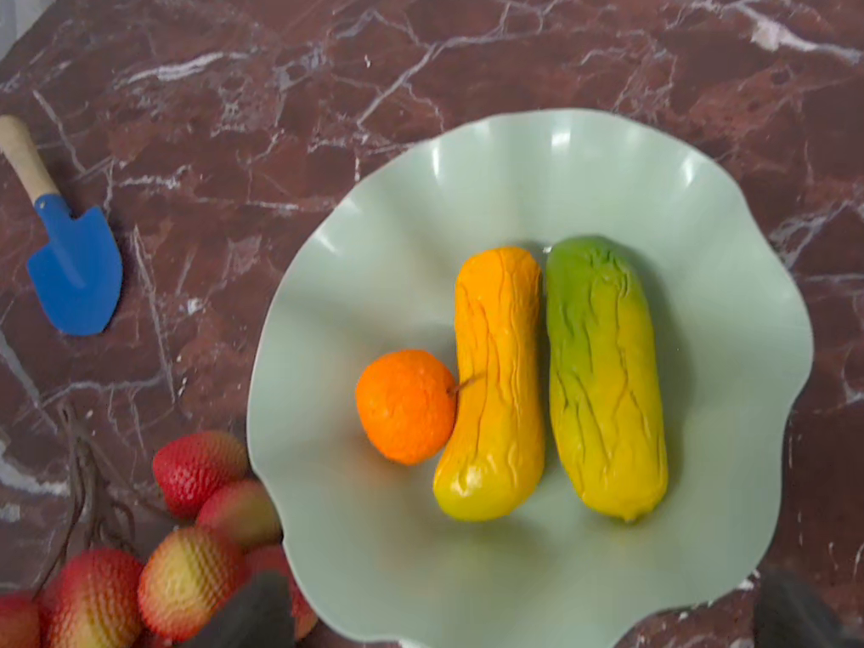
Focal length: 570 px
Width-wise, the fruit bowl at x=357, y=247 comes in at 214mm.
